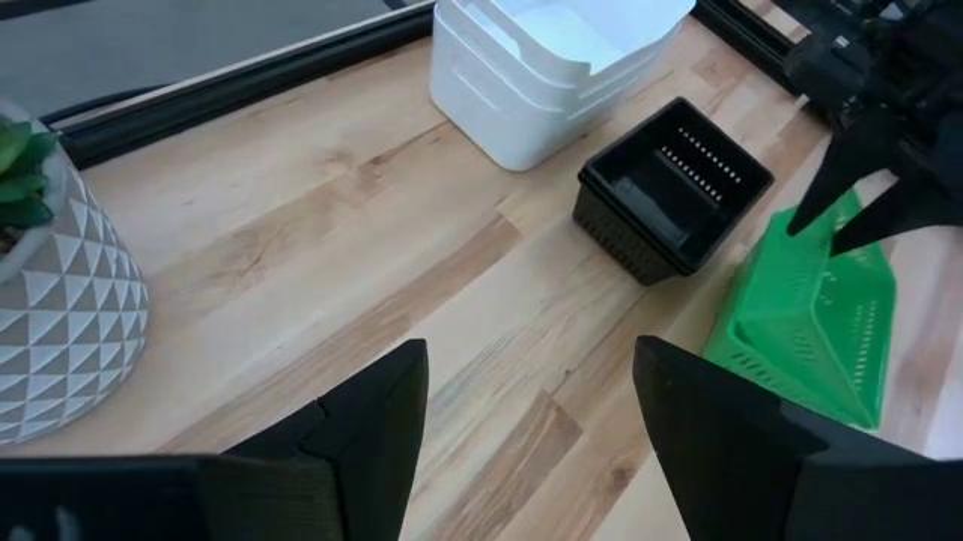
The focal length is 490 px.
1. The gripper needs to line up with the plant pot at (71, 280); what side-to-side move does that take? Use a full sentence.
The lateral shift required before the jaws line up with the plant pot at (71, 280) is 0.189 m left.
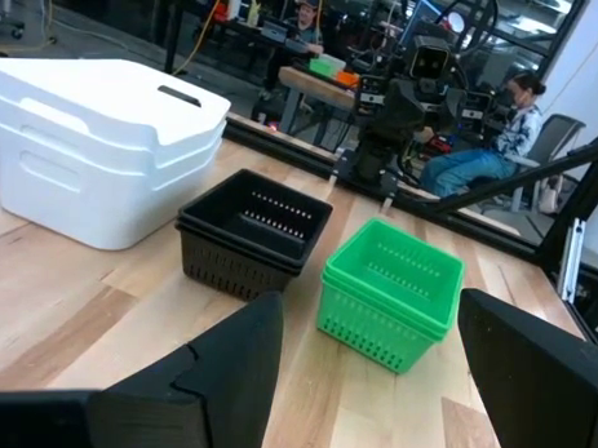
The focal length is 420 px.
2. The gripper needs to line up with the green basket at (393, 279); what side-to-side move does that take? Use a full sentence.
The lateral shift required before the jaws line up with the green basket at (393, 279) is 0.060 m right.
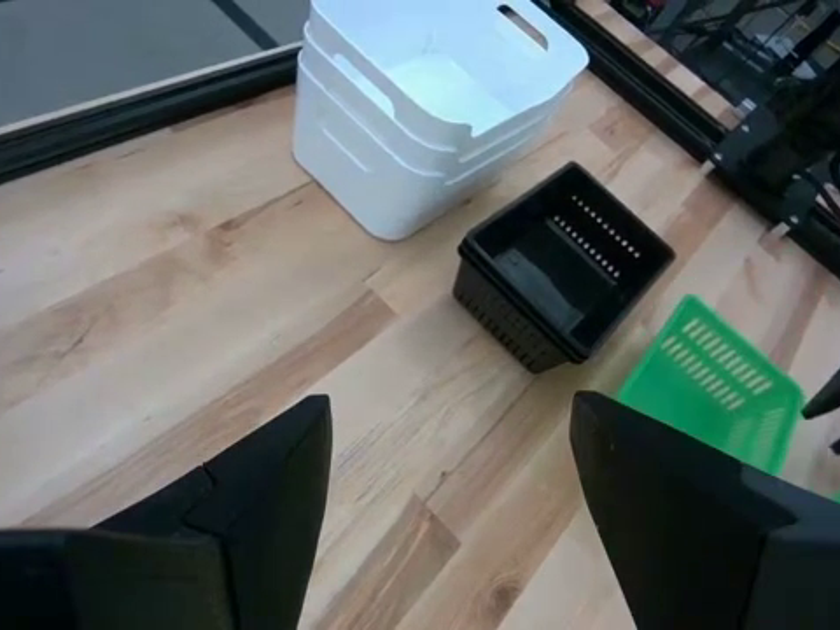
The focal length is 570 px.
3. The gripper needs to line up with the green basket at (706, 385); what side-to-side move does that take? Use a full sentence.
The lateral shift required before the jaws line up with the green basket at (706, 385) is 0.243 m right.
